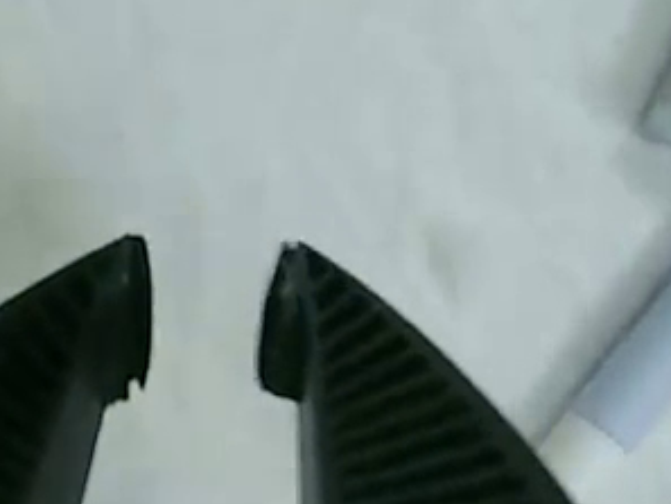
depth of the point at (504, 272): 0.203 meters
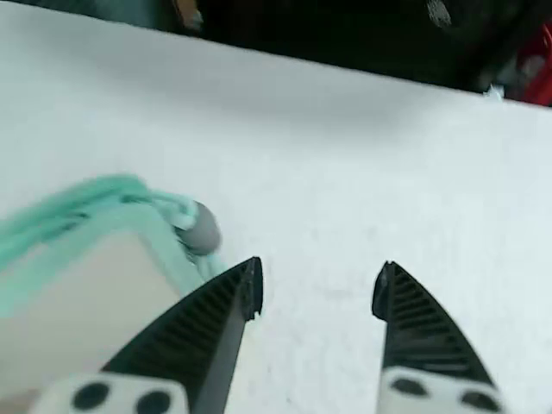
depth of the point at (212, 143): 0.380 meters
